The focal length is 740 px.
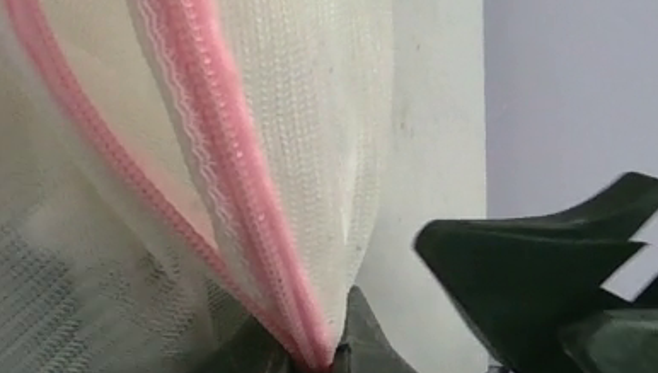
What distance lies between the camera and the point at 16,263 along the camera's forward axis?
0.132 m

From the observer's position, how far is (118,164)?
0.107m

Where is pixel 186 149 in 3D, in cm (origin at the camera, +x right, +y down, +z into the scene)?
(-1.9, -0.5, 10.2)

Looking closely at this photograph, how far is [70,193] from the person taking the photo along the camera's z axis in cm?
13.1

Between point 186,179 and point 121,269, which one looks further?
point 121,269

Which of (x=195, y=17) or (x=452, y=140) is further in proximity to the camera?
(x=452, y=140)

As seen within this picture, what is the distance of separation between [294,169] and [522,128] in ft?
2.339

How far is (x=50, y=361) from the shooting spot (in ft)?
0.439

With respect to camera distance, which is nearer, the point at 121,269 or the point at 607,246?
the point at 121,269

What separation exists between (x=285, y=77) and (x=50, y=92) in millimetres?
33

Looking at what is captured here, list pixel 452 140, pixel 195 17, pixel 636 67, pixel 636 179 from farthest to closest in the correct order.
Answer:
pixel 636 67 > pixel 452 140 > pixel 636 179 > pixel 195 17

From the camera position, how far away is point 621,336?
0.588 ft

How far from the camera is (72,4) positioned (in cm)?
10.1

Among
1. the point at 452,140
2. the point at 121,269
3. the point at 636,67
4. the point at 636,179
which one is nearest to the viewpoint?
the point at 121,269

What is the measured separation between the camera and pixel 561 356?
0.285m

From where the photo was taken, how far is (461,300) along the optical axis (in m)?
0.267

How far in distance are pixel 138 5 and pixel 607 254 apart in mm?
240

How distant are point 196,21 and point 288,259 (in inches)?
1.38

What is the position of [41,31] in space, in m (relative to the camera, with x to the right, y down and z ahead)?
(-0.039, -0.021, 0.102)

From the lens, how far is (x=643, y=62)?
0.743 meters

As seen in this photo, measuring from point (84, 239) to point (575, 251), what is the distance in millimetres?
205

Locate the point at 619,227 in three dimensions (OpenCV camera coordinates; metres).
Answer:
(0.116, 0.017, 0.292)

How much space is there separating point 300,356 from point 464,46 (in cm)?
61.7
